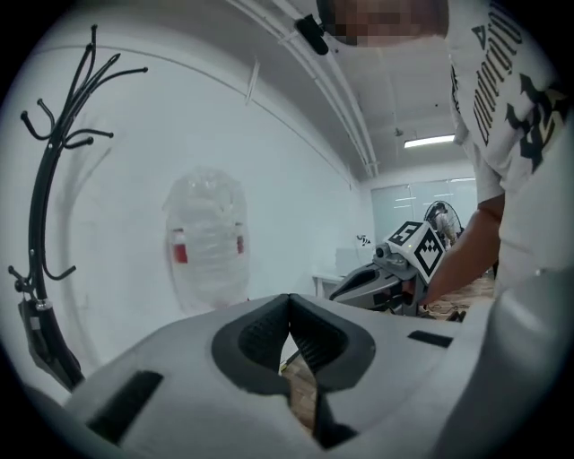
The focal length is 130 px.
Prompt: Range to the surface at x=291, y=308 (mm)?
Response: 95 mm

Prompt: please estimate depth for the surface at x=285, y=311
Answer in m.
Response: 0.094 m

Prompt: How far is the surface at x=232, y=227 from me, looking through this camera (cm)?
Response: 39.1 cm

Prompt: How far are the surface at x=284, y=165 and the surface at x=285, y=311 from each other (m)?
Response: 1.168 m

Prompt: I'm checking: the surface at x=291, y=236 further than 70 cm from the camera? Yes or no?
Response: yes

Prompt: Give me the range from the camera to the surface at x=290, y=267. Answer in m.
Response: 1.022 m

